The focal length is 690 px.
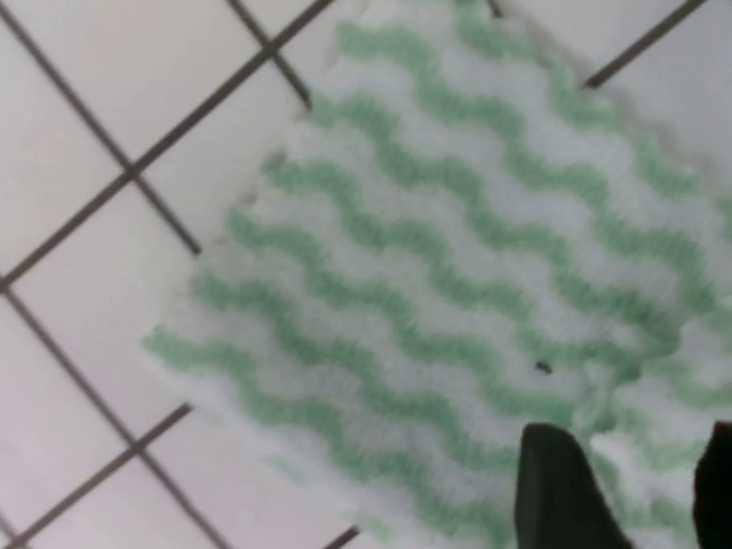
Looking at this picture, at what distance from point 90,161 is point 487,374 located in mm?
101

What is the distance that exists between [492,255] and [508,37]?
4.6 cm

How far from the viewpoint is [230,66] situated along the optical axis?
0.152m

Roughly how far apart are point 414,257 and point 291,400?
0.143 feet

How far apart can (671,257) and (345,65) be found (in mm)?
82

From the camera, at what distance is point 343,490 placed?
0.533 feet

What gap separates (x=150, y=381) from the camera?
16.4 cm

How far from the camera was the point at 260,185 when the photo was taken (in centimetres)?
15.5

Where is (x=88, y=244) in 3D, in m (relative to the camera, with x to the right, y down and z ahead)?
(-0.063, -0.010, 0.159)

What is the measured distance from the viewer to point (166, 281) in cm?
16.0

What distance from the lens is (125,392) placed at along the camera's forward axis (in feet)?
0.539

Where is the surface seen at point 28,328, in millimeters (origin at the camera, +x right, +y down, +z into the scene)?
(-78, 9, 163)

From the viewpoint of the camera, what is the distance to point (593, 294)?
15.4cm

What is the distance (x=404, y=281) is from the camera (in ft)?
0.506

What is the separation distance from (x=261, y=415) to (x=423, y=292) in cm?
4.8

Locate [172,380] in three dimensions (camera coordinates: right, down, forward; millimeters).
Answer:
(-45, 21, 163)

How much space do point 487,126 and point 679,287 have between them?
0.055 m

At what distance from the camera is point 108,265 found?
0.160 m
